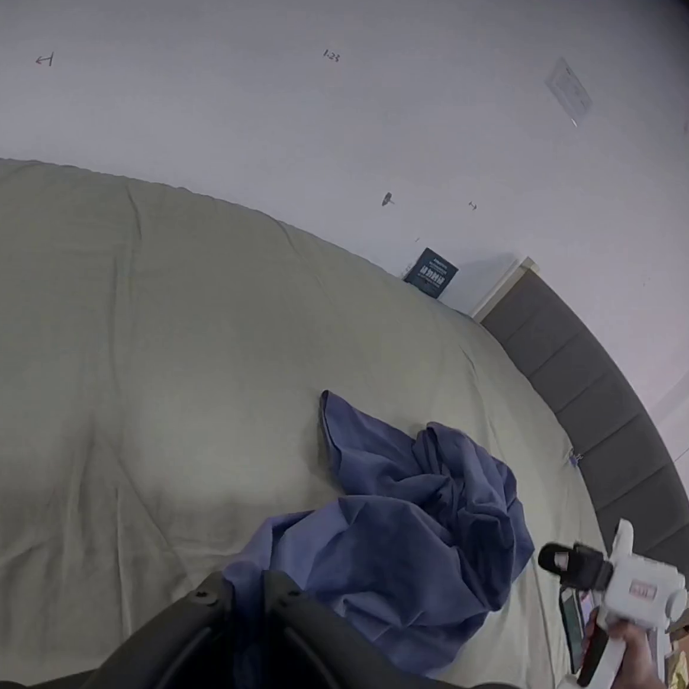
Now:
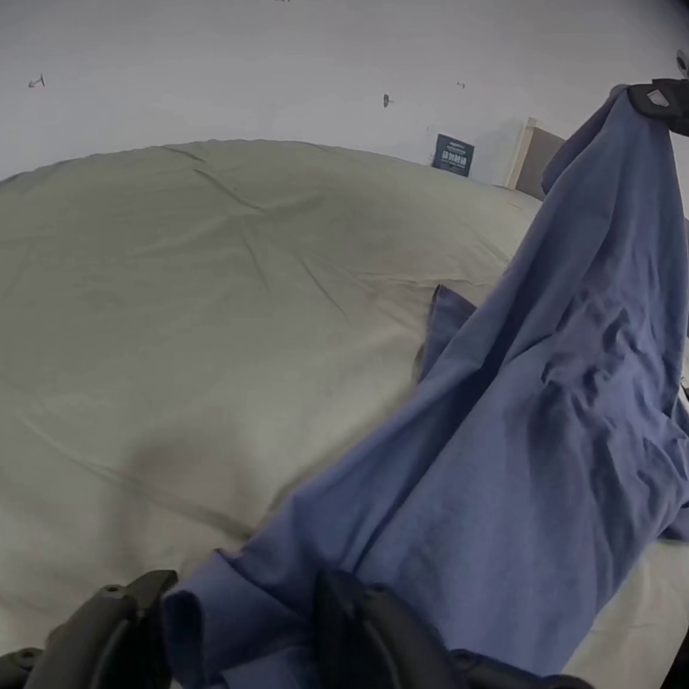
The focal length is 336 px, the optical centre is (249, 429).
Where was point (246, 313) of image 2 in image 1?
[19, 578]
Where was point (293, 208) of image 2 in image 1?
[159, 381]
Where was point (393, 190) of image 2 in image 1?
[319, 340]
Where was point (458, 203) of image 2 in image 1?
[392, 363]
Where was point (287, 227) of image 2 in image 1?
[128, 426]
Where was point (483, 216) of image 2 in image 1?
[413, 385]
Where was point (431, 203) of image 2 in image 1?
[354, 368]
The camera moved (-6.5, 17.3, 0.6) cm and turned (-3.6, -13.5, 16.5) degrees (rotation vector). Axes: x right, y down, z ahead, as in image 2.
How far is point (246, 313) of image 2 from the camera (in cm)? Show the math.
In image 1: (19, 578)
Lens distortion: too large to triangulate
Depth by eye ~ 18.2 cm
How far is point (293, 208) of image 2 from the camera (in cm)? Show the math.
In image 1: (159, 381)
Lens distortion: too large to triangulate
Depth by eye ~ 28.5 cm
